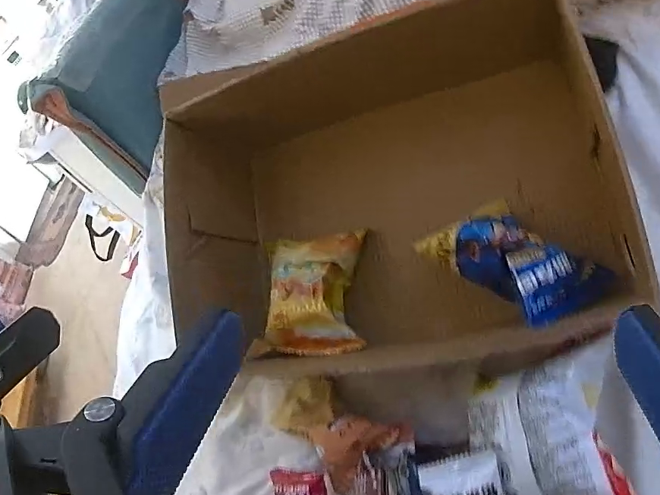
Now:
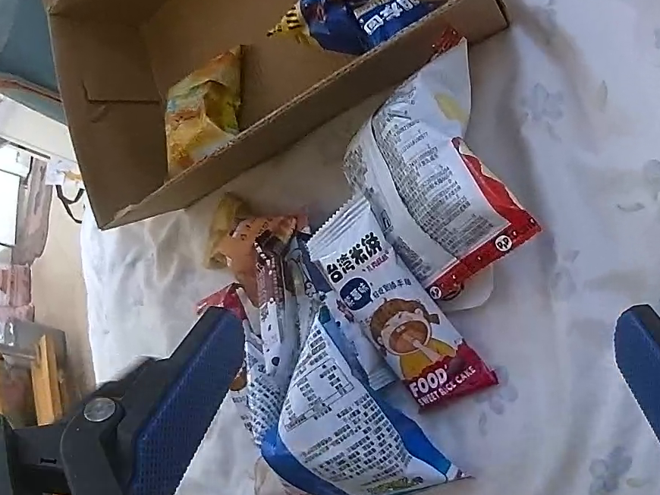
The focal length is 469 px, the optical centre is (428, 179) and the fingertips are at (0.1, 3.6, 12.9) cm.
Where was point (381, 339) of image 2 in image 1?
out of view
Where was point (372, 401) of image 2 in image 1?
out of view
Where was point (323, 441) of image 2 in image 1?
out of view
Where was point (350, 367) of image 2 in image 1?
out of view
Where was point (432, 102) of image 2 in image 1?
[579, 392]
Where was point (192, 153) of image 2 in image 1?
[296, 328]
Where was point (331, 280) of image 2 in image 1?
out of view
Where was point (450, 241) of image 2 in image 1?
out of view
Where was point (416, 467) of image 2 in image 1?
out of view
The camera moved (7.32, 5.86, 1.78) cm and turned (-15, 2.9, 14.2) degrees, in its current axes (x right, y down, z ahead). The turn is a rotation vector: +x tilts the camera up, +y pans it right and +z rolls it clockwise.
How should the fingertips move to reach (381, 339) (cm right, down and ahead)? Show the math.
In image 1: out of view, so can't triangulate
Depth ≈ 20.4 cm
Right of the camera ≈ -2.2 cm
Down from the camera ≈ 7.3 cm
From the fingertips = (right, down, depth) - fingertips = (-2.2, 7.3, 20.4) - (0.1, 3.6, 12.9) = (-2.3, 3.7, 7.5) cm
Between the fingers? no
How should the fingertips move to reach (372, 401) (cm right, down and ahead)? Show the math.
In image 1: out of view, so can't triangulate
Depth ≈ 18.0 cm
Right of the camera ≈ -2.4 cm
Down from the camera ≈ 9.3 cm
From the fingertips = (right, down, depth) - fingertips = (-2.4, 9.3, 18.0) - (0.1, 3.6, 12.9) = (-2.5, 5.7, 5.1) cm
Between the fingers? no
